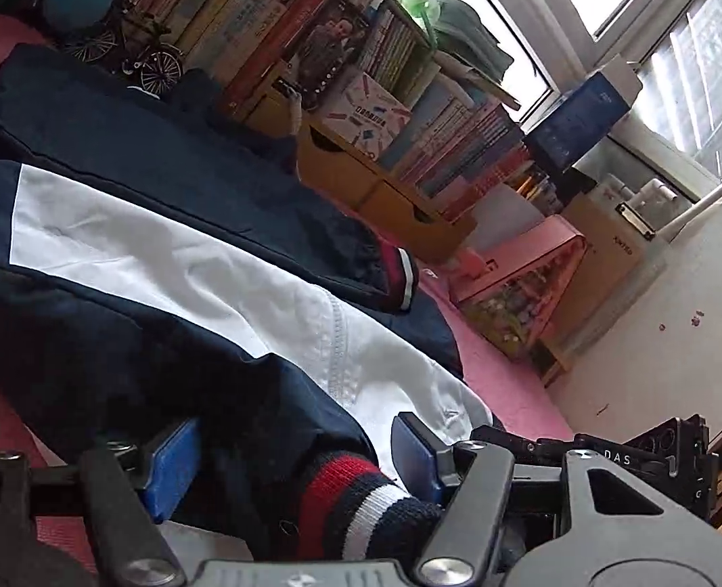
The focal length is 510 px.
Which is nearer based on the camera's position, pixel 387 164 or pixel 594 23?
pixel 387 164

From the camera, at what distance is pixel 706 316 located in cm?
75.7

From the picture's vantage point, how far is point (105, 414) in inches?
5.63

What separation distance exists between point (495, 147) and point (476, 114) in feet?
0.356

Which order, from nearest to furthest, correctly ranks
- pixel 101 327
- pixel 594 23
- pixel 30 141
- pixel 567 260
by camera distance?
pixel 101 327 → pixel 30 141 → pixel 567 260 → pixel 594 23

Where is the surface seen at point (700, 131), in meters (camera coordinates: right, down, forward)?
(0.784, -0.363, 0.918)

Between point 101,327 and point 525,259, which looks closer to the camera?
point 101,327

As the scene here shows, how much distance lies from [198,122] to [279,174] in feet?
0.321

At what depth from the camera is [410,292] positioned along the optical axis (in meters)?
0.526

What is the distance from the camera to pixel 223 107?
602mm

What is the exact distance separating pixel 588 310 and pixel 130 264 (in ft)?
2.837

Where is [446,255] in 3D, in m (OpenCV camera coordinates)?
(0.160, -0.071, 0.936)

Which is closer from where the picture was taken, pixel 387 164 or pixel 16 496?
pixel 16 496

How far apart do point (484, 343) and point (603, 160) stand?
576 millimetres

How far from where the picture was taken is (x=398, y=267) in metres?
0.528

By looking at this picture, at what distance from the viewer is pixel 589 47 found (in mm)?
977

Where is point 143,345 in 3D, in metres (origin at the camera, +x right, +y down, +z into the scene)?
(-0.072, 0.017, 0.156)

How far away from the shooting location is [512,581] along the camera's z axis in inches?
2.14

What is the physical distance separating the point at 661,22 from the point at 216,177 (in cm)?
121.4

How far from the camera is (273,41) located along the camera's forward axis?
1.887 ft

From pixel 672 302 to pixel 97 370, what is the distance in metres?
0.942

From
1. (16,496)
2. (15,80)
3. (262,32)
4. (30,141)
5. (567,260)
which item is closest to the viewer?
(16,496)

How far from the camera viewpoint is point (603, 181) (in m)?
0.959
